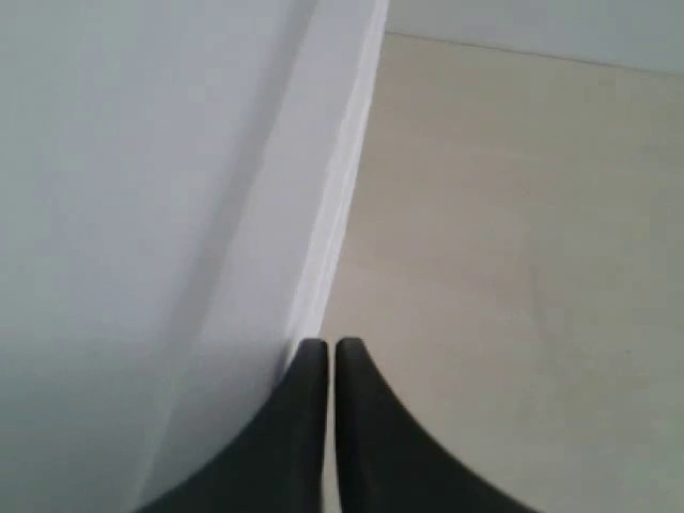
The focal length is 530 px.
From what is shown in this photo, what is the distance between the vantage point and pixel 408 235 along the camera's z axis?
0.358 metres

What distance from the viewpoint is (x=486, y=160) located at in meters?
0.394

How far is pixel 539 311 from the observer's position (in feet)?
1.109

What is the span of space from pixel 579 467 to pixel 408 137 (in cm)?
24.3

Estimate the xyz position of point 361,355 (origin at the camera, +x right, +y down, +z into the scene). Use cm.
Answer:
(0.4, 2.4, 10.7)

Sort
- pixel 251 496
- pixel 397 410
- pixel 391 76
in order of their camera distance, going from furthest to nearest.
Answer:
1. pixel 391 76
2. pixel 397 410
3. pixel 251 496

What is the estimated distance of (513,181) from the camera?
1.266 feet

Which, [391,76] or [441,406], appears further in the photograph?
[391,76]

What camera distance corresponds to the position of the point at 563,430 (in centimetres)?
30.3

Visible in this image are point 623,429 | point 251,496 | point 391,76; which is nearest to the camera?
point 251,496

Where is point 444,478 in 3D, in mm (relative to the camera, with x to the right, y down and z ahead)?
(13, 31, 67)

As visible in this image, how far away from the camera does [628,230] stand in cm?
37.2

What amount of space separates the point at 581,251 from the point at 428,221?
106mm

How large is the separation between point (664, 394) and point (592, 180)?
155mm

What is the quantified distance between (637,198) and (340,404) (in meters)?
0.364

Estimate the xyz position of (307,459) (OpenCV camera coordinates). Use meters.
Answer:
(-0.005, 0.030, 0.072)

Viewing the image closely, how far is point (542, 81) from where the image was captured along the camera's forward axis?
43.5 cm

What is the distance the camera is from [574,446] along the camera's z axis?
298 millimetres

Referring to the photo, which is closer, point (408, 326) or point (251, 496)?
point (251, 496)

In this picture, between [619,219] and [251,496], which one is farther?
[619,219]

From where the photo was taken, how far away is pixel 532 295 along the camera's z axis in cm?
34.3

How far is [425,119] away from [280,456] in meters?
0.368

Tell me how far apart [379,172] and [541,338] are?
15.5 centimetres
